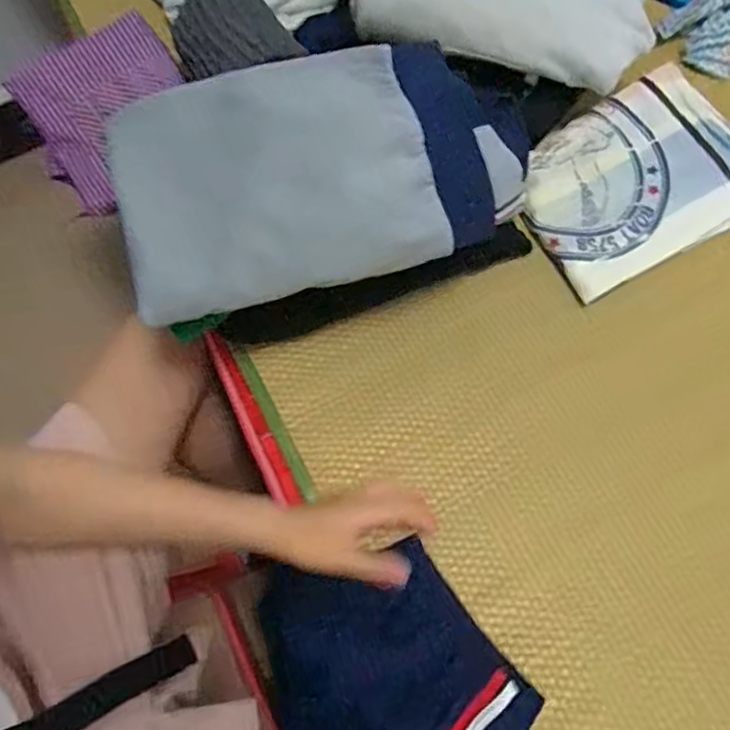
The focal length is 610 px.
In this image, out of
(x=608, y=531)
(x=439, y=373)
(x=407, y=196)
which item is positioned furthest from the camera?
(x=439, y=373)

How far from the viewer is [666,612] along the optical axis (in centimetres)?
55.4

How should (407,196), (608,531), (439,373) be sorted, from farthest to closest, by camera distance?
(439,373), (608,531), (407,196)

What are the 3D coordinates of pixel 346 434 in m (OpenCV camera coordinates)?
(-0.017, 0.068, 0.621)

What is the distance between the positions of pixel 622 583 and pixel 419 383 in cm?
26.0

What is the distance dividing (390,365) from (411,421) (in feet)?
0.206

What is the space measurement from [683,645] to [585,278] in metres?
0.355

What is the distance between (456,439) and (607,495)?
5.90 inches

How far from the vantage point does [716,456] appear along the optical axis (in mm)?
584

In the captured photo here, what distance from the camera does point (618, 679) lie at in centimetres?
53.8

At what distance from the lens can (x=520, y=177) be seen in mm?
529

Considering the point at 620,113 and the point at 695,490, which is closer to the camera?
the point at 695,490

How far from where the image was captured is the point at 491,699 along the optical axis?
0.481 metres

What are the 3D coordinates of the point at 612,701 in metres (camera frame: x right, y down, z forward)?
(0.209, 0.281, 0.532)

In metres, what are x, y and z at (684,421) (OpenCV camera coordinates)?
(0.315, 0.055, 0.598)

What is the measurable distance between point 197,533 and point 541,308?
1.328 feet

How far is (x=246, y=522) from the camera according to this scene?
50.8cm

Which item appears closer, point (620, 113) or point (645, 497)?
point (645, 497)

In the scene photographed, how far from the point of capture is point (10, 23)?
739mm

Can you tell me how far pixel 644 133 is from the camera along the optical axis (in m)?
0.690

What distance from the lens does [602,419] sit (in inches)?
24.04

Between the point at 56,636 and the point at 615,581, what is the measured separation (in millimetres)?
477

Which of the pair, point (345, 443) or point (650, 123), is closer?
point (345, 443)
